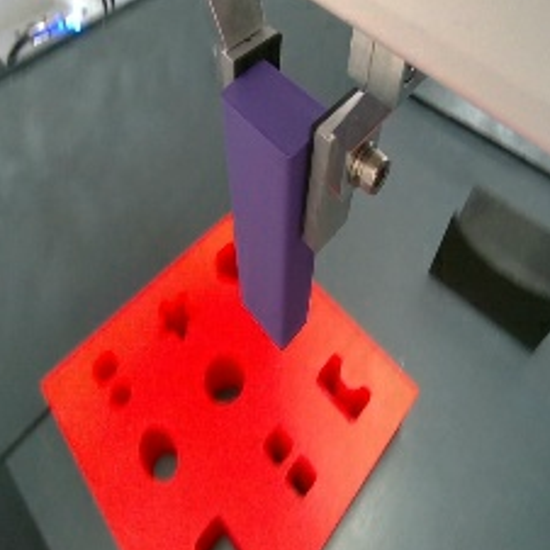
point (110, 278) depth value: 391 mm
farther from camera (point (375, 441) vs point (354, 110)): point (375, 441)
camera-nearest of point (492, 329) and point (13, 390): point (13, 390)
measured depth of point (27, 483): 328 mm
point (181, 393) distance from lens: 321 mm
estimated 3D distance, point (375, 441) to point (13, 390): 324 mm
estimated 3D distance, point (181, 393) to point (27, 483): 153 mm
